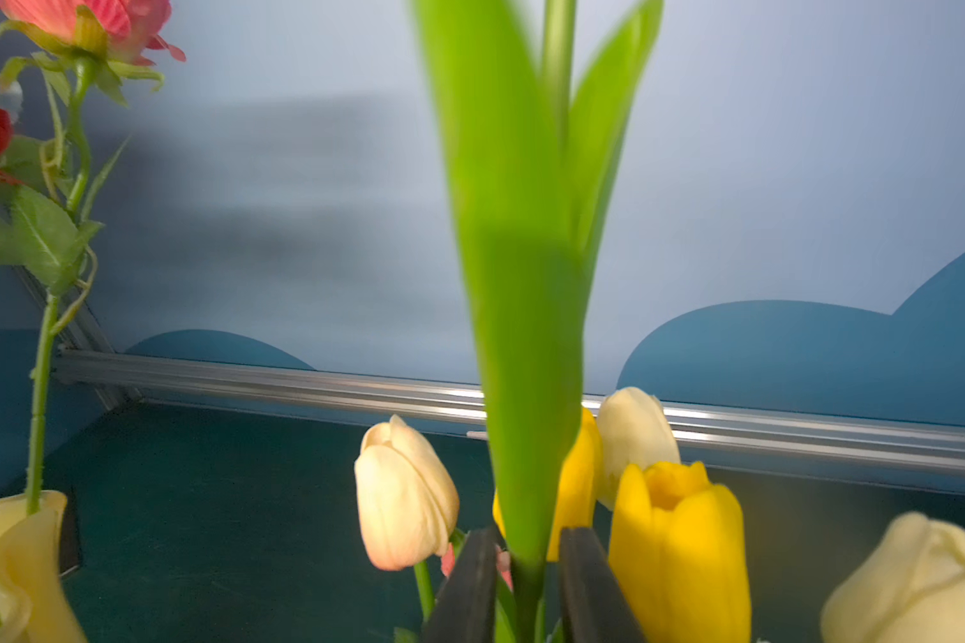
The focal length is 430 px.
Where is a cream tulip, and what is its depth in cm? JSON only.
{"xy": [403, 483], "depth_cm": 14.5}
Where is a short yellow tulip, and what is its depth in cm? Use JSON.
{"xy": [676, 534], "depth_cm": 10.0}
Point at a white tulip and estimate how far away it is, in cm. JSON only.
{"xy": [939, 616], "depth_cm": 9.1}
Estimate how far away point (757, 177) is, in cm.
35.5
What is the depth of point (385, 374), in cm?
56.3
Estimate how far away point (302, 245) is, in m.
0.50
